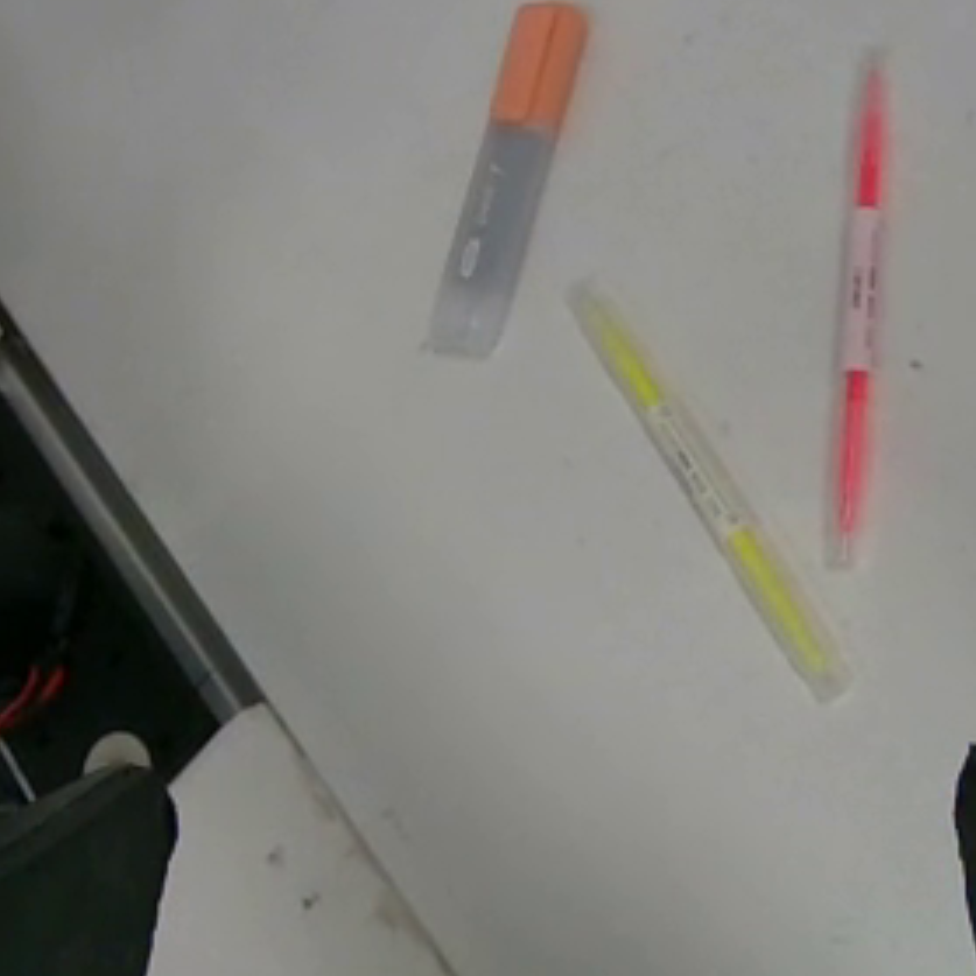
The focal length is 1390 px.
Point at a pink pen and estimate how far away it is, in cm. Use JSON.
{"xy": [862, 260], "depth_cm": 38.6}
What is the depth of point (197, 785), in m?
0.45
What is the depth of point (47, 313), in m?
0.54
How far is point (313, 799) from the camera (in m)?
0.43
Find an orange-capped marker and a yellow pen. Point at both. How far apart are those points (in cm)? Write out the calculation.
Orange-capped marker: at (543, 50), depth: about 44.1 cm
Yellow pen: at (767, 582), depth: about 38.0 cm
Offset across the image: about 18.3 cm
Depth offset = 44.1 - 38.0 = 6.1 cm
Total distance = sqrt(offset across the image^2 + depth offset^2) = sqrt(18.3^2 + 6.1^2) = 19.3 cm
